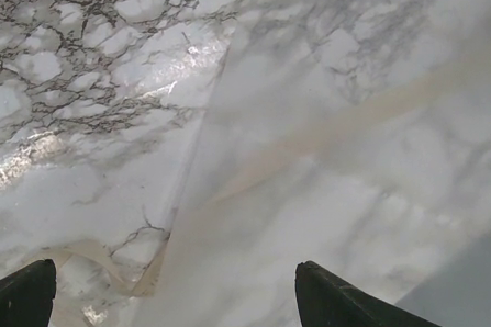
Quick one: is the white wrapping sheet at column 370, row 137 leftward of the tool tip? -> Nope.
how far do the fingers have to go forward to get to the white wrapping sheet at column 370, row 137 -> 24.8 cm.
